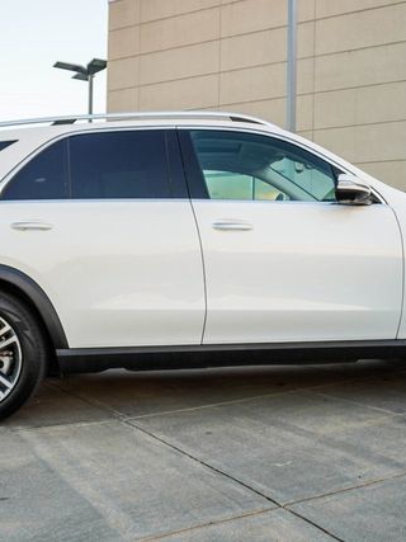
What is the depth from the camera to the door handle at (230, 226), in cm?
349.9
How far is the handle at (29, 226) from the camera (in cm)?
343.1
